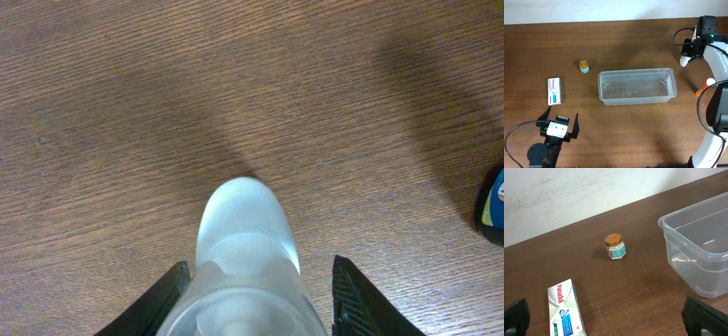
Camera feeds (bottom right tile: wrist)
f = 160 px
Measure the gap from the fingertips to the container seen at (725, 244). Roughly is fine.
34cm
